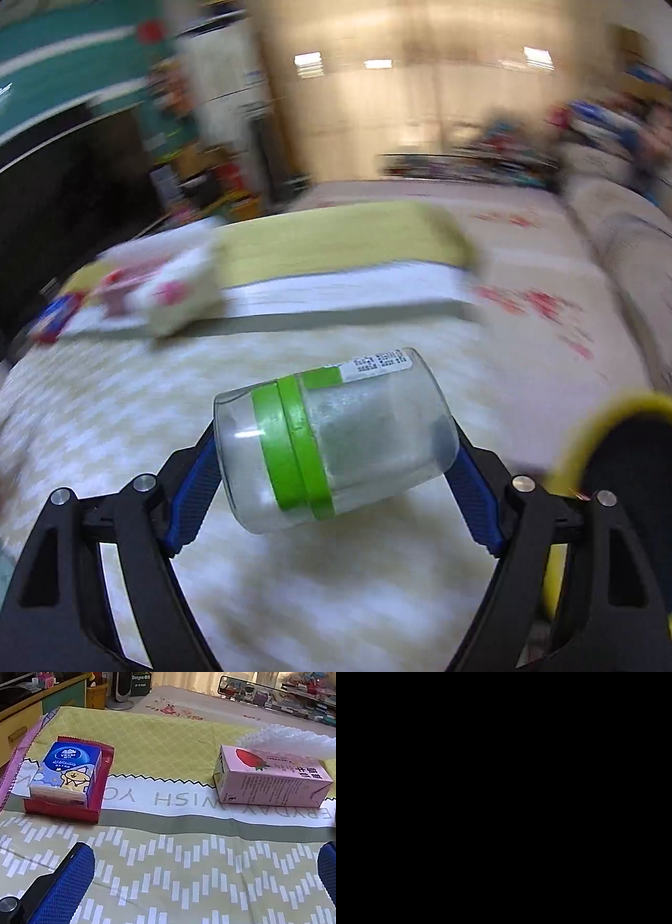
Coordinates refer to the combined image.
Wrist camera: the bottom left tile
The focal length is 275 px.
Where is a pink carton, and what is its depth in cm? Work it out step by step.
Pixel: (270, 776)
Endpoints: (268, 806), (277, 753)
Size in pixels = √((277 - 268)² + (806 - 753)²) = 54 px
Real size ≈ 5.4 cm
Depth = focal length · real size / size in pixels = 275 · 5.4 / 54 = 27.5 cm
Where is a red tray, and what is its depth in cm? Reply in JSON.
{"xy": [102, 773], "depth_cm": 25.8}
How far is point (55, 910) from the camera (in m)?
0.07
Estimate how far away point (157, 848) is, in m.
0.21
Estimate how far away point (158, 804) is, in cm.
24.8
